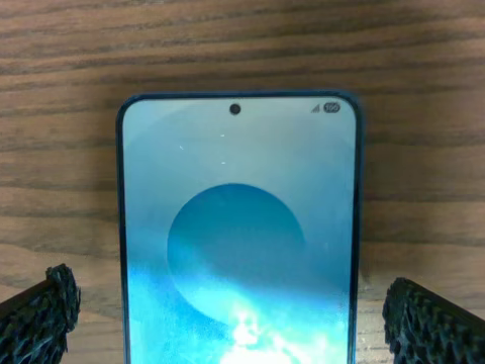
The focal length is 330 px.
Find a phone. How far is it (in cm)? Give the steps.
Pixel: (240, 160)
Endpoints: (120, 227), (359, 227)
Size in the image = 359 − 120 = 239 px
Real size ≈ 7.4 cm
Depth = focal length × real size ÷ size in the image = 330 × 7.4 ÷ 239 = 10.2 cm
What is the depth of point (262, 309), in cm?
10.2
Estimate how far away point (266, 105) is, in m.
0.097
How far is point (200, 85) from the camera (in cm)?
10.7
